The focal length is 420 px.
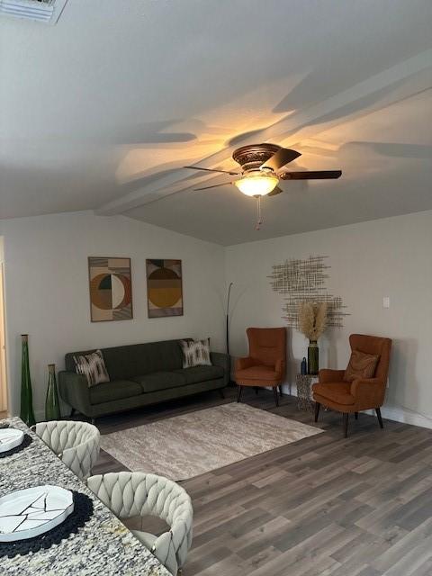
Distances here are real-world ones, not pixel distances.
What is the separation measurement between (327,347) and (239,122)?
3513mm

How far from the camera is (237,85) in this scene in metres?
2.13

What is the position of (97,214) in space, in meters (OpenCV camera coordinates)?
(-1.54, -0.96, 5.47)

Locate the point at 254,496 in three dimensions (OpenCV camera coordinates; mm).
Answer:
(283, 1540, 3105)

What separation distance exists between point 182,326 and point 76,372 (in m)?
1.89

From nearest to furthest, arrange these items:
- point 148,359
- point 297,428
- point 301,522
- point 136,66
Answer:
1. point 136,66
2. point 301,522
3. point 297,428
4. point 148,359

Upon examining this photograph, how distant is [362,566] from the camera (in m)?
2.29

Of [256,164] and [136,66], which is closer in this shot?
[136,66]

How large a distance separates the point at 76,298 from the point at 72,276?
0.91ft

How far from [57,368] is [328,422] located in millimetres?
3291

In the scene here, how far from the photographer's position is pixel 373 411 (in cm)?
488

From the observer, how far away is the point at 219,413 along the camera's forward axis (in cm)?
512

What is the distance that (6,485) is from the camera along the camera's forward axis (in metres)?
1.51

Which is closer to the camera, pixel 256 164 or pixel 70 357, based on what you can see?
pixel 256 164

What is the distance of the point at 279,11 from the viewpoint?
1.56m

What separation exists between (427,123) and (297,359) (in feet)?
12.2

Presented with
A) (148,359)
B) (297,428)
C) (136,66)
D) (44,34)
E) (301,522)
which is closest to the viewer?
(44,34)

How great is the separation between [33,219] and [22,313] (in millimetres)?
1128

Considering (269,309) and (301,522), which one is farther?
(269,309)

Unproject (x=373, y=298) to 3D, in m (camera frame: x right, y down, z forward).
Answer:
(1.82, 0.12, 4.86)

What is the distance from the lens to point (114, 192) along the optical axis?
434 cm

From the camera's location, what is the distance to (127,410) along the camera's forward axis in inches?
205

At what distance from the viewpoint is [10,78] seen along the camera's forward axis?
170 centimetres
